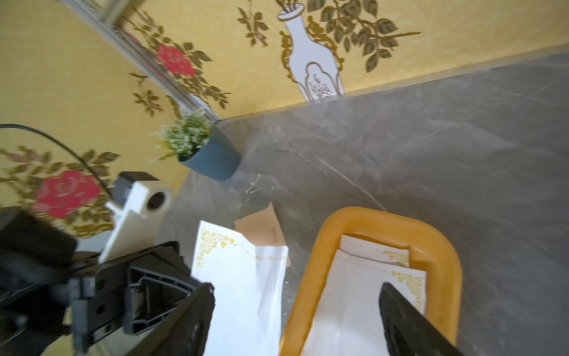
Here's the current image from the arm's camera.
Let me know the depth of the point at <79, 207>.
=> 0.559 m
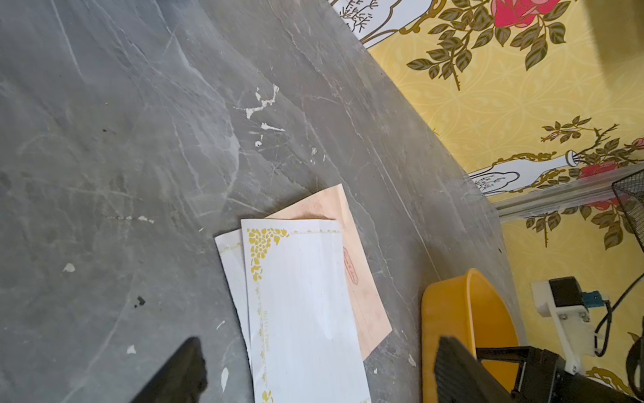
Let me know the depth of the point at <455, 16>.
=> 0.509 m
